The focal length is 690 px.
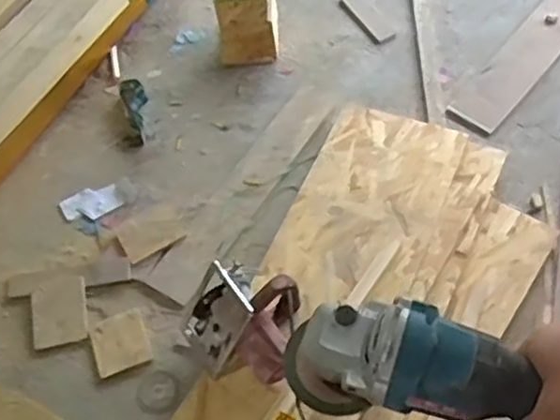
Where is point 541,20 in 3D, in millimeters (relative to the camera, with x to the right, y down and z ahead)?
(694, -504, 1822)

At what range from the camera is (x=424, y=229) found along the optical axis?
1.476 m

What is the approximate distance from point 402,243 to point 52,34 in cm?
98.8

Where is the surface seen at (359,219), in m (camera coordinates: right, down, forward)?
(0.174, 0.021, 1.507)

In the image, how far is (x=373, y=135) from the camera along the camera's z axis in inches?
65.08

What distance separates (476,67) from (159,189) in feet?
2.826

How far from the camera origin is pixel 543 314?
1417mm

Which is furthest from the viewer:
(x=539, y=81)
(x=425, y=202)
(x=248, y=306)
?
(x=539, y=81)

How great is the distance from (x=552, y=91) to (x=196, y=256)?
962 mm

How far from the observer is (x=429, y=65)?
5.932 ft

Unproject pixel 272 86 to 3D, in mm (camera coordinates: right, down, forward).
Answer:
(-20, -326, 1834)

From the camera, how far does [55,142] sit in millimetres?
1768

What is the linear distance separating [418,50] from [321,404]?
1.458 m

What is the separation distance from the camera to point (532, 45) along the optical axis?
69.99 inches

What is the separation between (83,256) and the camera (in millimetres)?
1586

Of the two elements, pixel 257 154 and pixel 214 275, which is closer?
pixel 214 275

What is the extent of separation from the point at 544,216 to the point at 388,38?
65.2cm

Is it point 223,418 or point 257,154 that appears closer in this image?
point 223,418

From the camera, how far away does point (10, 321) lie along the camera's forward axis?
4.946 ft

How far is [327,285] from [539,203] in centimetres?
53.2

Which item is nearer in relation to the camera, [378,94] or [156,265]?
[156,265]

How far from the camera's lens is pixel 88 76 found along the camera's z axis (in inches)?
72.15

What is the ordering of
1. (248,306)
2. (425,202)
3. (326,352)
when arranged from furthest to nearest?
(425,202), (248,306), (326,352)
